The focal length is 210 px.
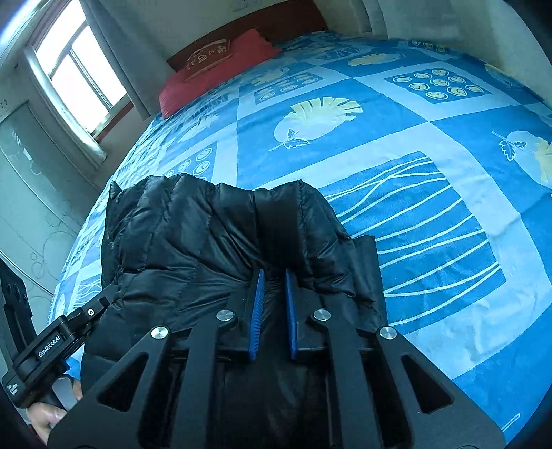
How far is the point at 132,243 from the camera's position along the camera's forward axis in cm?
11.1

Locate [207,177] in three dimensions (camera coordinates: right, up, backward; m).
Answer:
(-0.102, 0.068, -0.297)

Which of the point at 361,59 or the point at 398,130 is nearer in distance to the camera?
the point at 398,130

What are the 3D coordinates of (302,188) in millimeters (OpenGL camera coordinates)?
(13, 18, -109)

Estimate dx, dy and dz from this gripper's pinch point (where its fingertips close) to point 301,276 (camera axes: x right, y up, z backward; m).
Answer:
(0.011, 0.011, 0.027)

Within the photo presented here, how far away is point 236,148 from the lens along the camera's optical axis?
0.310 m

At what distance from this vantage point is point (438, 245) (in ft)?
0.364

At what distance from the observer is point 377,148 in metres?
0.186

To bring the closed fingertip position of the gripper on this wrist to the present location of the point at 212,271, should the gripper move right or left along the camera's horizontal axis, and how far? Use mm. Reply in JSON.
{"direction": "left", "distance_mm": 36}

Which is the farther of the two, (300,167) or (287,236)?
(300,167)

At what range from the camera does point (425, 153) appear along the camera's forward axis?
0.510ft

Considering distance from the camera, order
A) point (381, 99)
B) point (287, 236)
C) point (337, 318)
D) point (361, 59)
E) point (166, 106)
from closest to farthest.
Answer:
1. point (337, 318)
2. point (287, 236)
3. point (381, 99)
4. point (361, 59)
5. point (166, 106)

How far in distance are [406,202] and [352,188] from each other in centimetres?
4.9

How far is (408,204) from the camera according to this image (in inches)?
5.48

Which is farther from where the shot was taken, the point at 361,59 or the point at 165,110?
the point at 165,110

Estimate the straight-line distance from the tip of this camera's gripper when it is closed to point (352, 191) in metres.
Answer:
0.097

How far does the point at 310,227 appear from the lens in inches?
4.05

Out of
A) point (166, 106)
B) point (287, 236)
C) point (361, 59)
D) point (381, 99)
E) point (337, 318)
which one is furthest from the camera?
point (166, 106)

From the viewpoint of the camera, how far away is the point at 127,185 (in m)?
0.515

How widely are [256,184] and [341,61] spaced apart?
0.457 m

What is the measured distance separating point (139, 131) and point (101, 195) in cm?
109.0

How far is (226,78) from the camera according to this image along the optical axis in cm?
89.6

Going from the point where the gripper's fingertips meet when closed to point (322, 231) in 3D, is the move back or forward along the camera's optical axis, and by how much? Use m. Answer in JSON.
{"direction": "back", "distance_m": 0.027}

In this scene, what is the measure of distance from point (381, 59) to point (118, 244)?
1.890ft

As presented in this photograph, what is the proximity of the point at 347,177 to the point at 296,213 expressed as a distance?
4.07 inches

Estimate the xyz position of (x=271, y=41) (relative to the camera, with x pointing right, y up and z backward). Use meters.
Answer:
(-0.037, 1.177, -1.007)

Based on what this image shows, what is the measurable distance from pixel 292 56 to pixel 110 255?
3.047 ft
